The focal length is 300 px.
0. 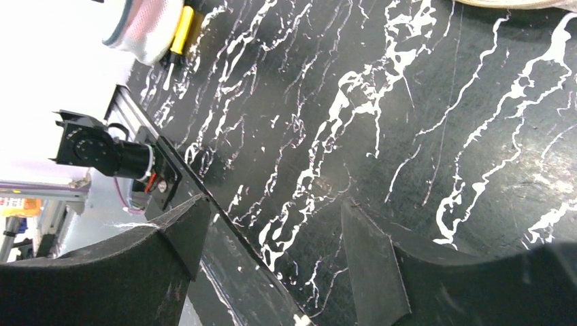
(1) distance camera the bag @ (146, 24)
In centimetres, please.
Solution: 48.5 centimeters
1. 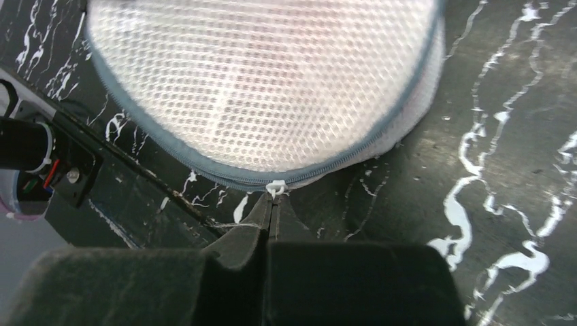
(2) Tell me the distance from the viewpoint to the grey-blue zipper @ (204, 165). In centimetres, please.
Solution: 14.7 centimeters
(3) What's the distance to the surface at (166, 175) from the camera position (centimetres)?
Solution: 30.2 centimeters
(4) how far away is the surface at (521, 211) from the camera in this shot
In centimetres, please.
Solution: 18.2 centimeters
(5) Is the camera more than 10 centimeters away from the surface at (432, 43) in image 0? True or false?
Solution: true
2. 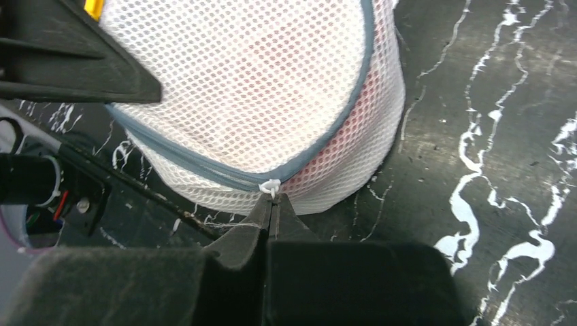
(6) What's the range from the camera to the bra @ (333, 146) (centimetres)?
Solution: 16.8 centimeters
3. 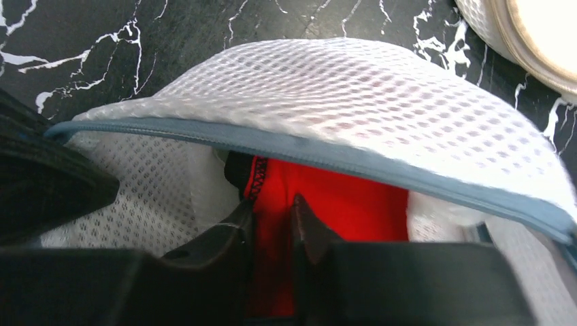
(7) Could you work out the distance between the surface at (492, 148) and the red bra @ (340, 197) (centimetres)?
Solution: 8.2 centimeters
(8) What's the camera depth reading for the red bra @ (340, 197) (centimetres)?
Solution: 14.7 centimeters
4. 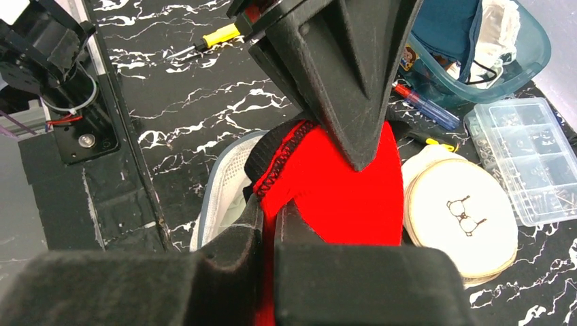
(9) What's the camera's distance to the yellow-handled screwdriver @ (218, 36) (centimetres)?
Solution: 46.7 centimeters
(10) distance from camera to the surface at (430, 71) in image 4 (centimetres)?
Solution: 44.1 centimeters
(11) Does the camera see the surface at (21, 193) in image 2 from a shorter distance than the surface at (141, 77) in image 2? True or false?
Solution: false
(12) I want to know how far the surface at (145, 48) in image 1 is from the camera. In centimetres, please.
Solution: 13.7 centimeters
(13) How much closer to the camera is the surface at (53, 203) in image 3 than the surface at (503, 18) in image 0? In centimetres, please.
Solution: 12.0 centimeters
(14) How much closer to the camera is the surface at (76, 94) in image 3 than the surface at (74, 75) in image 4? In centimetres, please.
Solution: 19.4 centimeters
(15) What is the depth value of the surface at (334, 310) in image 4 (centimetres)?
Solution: 2.9 centimeters
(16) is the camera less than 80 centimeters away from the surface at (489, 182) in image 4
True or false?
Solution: true
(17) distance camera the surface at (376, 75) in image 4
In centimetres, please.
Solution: 12.9 centimeters
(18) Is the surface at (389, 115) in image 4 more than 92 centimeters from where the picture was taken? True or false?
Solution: false
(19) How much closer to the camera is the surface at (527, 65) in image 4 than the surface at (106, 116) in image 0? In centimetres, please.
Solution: 25.8 centimeters
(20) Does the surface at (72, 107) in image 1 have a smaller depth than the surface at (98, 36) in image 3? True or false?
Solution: false
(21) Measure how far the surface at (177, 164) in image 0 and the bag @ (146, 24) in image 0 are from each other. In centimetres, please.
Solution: 24.0 centimeters
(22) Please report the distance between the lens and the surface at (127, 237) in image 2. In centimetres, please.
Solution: 33.4 centimeters
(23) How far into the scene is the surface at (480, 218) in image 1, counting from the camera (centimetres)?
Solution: 19.0 centimeters
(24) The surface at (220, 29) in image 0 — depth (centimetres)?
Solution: 45.4 centimeters
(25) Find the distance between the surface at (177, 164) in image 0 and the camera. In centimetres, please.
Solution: 47.4 centimeters
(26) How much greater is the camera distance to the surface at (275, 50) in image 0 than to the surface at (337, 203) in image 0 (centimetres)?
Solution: 9.1 centimeters
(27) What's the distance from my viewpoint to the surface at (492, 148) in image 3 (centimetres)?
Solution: 7.1 centimeters
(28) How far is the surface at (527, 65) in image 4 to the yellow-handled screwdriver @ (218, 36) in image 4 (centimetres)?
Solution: 49.6 centimeters
